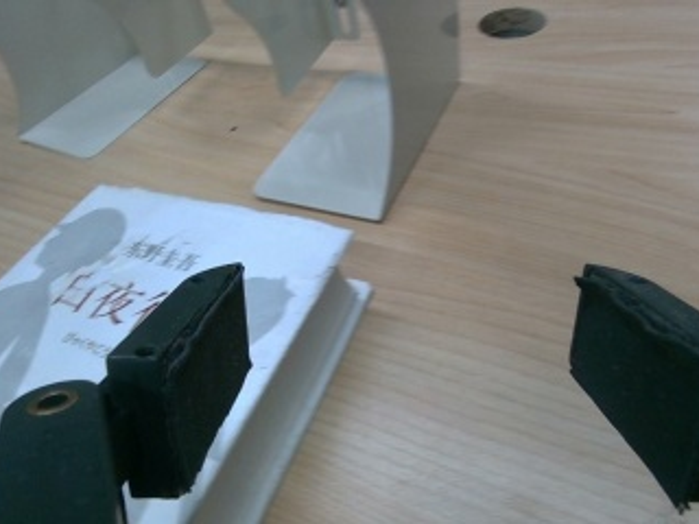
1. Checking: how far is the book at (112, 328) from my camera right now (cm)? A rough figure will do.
Around 17 centimeters
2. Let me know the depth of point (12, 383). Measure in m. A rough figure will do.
Around 0.17 meters
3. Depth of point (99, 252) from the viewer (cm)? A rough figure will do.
Around 20 centimeters
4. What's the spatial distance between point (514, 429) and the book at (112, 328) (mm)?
Around 149 millimeters
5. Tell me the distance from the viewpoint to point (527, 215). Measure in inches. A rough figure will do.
Around 9 inches
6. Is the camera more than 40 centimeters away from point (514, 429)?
No
